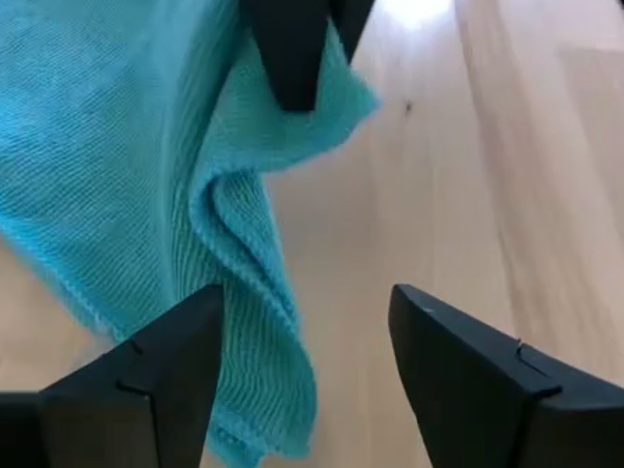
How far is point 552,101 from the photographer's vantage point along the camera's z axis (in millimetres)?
220

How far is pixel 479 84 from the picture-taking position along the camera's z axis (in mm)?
220

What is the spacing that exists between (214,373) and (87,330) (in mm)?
70

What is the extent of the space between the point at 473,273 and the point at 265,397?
0.088m

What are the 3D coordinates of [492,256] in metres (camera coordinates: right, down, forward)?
(0.064, 0.008, 0.170)

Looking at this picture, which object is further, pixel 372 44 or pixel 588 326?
pixel 372 44

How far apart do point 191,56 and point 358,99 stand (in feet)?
0.157

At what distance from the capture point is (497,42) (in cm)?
23.9

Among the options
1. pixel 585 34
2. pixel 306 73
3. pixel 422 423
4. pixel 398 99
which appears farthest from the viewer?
pixel 585 34

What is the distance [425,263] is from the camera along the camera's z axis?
16.5 centimetres

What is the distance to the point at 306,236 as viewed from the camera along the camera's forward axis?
6.47 inches

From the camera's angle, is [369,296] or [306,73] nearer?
[306,73]

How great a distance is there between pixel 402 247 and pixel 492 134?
75 mm

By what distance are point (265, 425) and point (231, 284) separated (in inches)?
1.49

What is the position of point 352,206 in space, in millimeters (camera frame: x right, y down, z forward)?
(15, -11, 174)

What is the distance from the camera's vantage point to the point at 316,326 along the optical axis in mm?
147

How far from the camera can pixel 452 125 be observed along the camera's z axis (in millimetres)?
204

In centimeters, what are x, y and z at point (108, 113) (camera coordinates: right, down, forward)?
(-8.2, -4.9, 17.5)

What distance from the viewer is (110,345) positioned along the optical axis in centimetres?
13.5

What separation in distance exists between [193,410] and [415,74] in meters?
0.191

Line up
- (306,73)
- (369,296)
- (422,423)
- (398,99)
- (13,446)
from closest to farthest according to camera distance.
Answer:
(13,446) → (422,423) → (306,73) → (369,296) → (398,99)

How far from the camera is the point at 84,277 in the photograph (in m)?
0.140

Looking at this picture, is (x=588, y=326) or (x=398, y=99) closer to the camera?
(x=588, y=326)
